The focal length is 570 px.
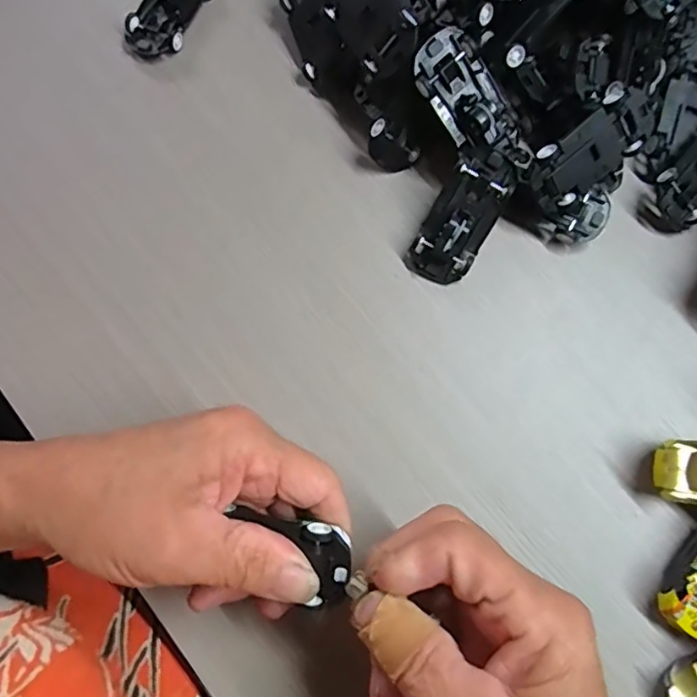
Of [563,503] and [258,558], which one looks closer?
[258,558]

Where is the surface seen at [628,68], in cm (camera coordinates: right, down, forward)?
(12.8, -12.9, 26.3)

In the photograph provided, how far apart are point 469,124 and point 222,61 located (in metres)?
0.143

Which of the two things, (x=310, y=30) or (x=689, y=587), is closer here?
(x=689, y=587)

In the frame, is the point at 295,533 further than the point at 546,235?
No

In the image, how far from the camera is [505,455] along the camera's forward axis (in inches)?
10.49

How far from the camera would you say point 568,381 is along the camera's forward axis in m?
0.274

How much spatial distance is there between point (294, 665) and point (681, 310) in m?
0.247

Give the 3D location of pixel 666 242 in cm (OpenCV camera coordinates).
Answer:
(16.0, -5.3, 28.8)

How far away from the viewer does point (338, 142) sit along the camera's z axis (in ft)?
0.985

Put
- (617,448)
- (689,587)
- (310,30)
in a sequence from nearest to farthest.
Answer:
1. (689,587)
2. (617,448)
3. (310,30)

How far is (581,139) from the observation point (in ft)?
0.860

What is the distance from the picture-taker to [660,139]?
0.286 metres

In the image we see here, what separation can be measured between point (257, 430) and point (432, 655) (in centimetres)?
9.4

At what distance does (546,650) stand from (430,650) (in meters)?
0.035

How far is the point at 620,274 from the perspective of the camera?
28.4 cm

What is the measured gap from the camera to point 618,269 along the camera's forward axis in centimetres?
28.4

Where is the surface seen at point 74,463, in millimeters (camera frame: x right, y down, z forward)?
(-93, 39, 195)

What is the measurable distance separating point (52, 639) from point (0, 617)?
0.020m

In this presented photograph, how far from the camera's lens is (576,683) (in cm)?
16.6

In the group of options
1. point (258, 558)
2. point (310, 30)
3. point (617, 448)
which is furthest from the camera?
point (310, 30)

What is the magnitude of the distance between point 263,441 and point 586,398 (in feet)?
0.517

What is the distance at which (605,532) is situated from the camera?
259mm
